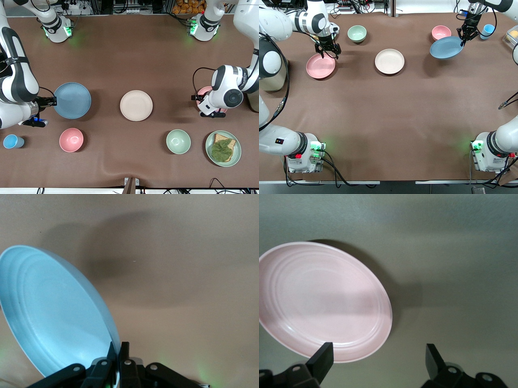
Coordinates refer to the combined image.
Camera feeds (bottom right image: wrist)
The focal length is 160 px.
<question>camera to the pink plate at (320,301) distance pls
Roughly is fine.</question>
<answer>23 cm</answer>
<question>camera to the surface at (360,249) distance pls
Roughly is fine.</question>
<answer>19 cm</answer>
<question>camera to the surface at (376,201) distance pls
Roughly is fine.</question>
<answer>17 cm</answer>
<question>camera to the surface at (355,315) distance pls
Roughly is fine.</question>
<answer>24 cm</answer>
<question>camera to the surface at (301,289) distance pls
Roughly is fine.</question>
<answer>22 cm</answer>
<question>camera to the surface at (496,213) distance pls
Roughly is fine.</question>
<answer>17 cm</answer>
